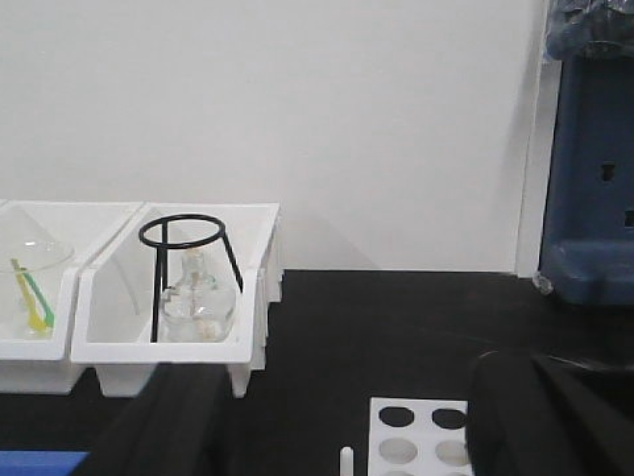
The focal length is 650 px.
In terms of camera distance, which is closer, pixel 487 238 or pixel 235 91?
pixel 235 91

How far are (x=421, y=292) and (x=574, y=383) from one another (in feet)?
2.274

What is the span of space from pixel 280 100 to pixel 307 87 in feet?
0.119

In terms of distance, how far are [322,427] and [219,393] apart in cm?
48.3

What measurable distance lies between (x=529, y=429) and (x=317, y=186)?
0.724 m

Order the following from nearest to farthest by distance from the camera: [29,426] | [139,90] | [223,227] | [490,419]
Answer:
[490,419] < [29,426] < [223,227] < [139,90]

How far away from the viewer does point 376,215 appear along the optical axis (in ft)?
2.683

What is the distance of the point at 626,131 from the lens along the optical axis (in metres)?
0.721

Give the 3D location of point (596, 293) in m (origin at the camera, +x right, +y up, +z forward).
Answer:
(0.306, -0.061, 0.704)

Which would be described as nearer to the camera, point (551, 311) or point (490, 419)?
point (490, 419)

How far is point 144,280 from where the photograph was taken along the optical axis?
27.84 inches

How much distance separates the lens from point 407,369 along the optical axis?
25.08 inches

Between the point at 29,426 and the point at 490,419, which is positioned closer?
the point at 490,419

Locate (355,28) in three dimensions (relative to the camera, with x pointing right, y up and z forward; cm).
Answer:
(4.3, 23.5, 73.0)

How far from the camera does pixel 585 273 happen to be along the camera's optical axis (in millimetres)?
711

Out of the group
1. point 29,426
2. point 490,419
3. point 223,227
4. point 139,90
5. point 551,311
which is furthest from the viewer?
point 139,90

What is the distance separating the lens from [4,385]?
0.620m

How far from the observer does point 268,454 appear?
0.536 meters

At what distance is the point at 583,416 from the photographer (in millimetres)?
88

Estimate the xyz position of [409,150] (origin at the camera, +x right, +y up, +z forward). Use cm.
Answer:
(11.1, 10.5, 78.1)

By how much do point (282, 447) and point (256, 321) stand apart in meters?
0.111

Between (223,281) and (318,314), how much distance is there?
0.124 metres

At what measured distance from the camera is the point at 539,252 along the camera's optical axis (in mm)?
799
